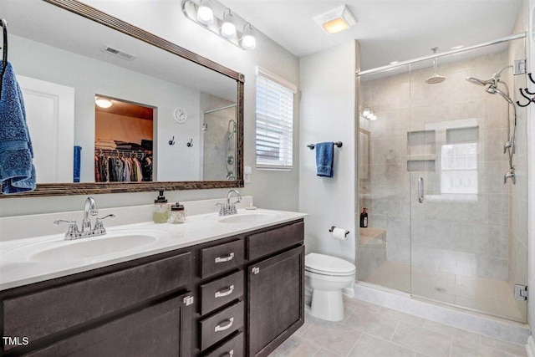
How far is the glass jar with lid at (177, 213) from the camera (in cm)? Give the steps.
Edge pixels: (177, 202), (177, 224)
Real size ≈ 12.7 cm
Apparent size = 224 - 202 = 22 px
Focal length ≈ 260 px
Distance from the camera = focal length × real size / apparent size = 260 × 12.7 / 22 = 150.1 cm
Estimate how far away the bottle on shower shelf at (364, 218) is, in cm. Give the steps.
Edge pixels: (364, 207), (363, 227)
Real size ≈ 22.6 cm
Apparent size = √((364 - 363)² + (227 - 207)²) = 20 px
Distance from the camera = focal length × real size / apparent size = 260 × 22.6 / 20 = 293.8 cm
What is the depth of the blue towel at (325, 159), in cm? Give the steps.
Edge pixels: (325, 142), (323, 177)
Real size ≈ 34.9 cm
Apparent size = √((325 - 323)² + (177 - 142)²) = 35 px
Distance from the camera = focal length × real size / apparent size = 260 × 34.9 / 35 = 259.3 cm
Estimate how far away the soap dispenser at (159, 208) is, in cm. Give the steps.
Edge pixels: (161, 189), (161, 223)
Real size ≈ 20.2 cm
Apparent size = 223 - 189 = 34 px
Distance from the camera = focal length × real size / apparent size = 260 × 20.2 / 34 = 154.5 cm
